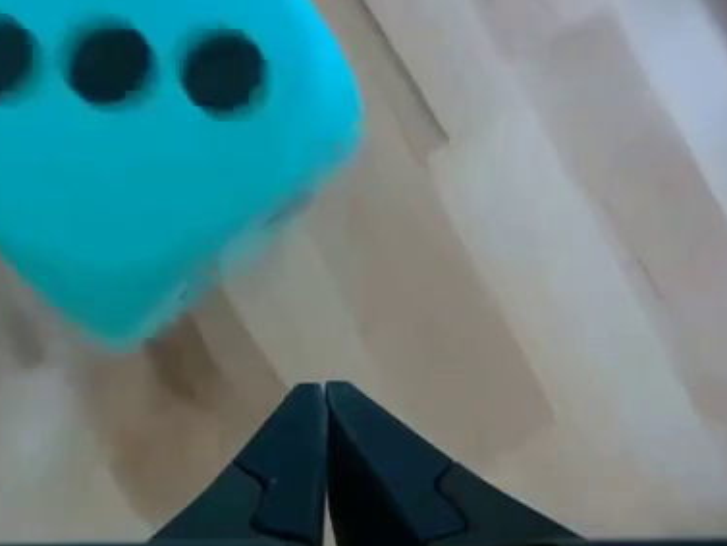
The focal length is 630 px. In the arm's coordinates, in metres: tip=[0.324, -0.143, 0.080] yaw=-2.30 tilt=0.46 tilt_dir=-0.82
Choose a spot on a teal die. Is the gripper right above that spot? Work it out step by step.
Teal die: at (114, 130)
Where the gripper would land: (294, 395)
Offset right in the picture: about -0.042 m
Offset up in the picture: about 0.055 m
Picture right, in the arm's axes = (cos(yaw), sin(yaw)) = (cos(-2.30), sin(-2.30)) = (-0.666, -0.746)
Picture up, in the arm's axes = (-sin(yaw), cos(yaw)) = (0.746, -0.666)
Move = offset right * picture right + offset up * picture up = -0.042 * (-0.666, -0.746) + 0.055 * (0.746, -0.666) = (0.069, -0.005) m
Goal = tip + move = (0.324, -0.143) + (0.069, -0.005) = (0.393, -0.148) m
Length of the move = sqrt(0.069^2 + (-0.005)^2) = 0.069 m
Lined up (within 0.02 m)? 0.069 >= 0.02, so no
